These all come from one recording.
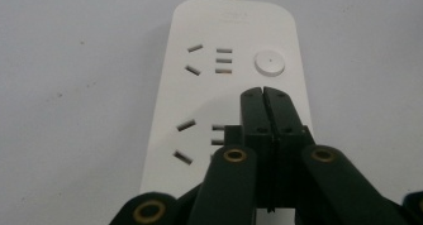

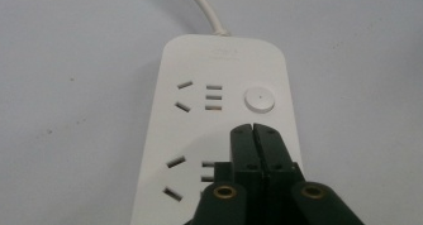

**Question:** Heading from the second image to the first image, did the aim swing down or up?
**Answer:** down

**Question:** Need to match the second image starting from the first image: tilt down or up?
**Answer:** up

